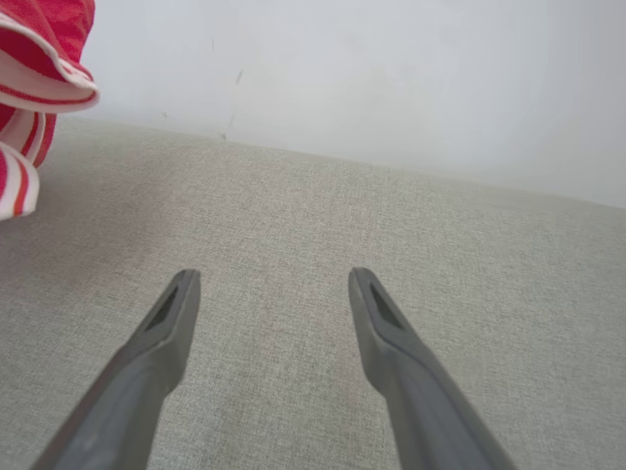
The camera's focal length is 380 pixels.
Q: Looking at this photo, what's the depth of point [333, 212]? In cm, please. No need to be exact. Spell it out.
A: twenty-eight centimetres
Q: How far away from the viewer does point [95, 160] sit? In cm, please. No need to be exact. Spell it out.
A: thirty centimetres
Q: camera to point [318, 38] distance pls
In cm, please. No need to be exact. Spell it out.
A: forty-two centimetres
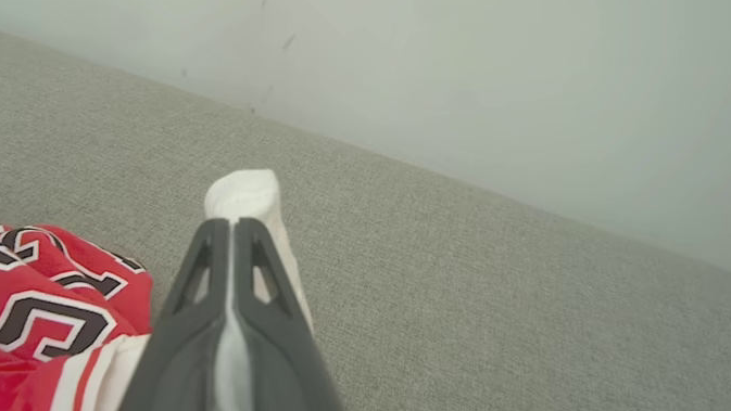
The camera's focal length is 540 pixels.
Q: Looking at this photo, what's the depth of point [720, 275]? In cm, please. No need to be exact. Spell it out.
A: thirty-nine centimetres
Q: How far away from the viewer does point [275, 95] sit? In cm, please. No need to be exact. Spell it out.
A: fifty-six centimetres
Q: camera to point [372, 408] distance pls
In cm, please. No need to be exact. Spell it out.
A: twenty-two centimetres
